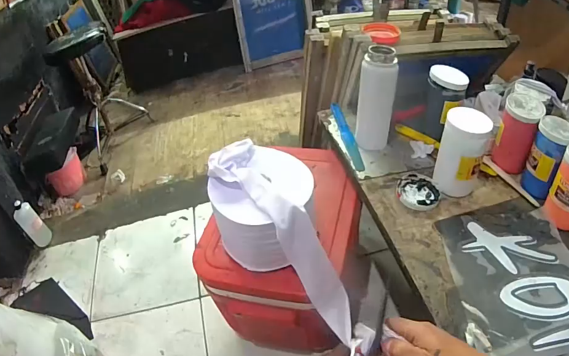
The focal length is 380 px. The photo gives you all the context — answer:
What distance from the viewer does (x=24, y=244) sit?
1.256 metres

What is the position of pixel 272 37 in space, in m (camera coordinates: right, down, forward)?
(-0.090, -0.833, 2.138)

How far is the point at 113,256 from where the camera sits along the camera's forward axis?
1225 mm

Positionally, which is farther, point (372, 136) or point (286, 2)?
point (286, 2)

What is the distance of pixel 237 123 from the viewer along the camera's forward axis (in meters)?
1.831

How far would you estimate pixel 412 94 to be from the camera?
0.891 metres

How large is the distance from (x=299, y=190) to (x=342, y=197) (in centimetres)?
20.9

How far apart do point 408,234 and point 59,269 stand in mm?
1237

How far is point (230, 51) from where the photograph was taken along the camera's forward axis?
2115mm

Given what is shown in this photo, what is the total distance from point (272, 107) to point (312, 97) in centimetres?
61.7

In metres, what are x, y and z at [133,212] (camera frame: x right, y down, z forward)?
(-0.589, 0.118, 1.383)

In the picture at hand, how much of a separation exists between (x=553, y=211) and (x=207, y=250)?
74.3 cm

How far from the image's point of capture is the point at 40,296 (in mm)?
1137

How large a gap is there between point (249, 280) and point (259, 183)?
0.203m

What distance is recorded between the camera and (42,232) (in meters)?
1.286

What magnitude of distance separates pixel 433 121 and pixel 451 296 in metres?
0.440

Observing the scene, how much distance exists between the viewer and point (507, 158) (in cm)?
77.0

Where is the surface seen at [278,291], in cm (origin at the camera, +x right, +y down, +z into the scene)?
(-1.5, 22.1, 71.9)

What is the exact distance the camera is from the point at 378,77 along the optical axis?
2.530 feet
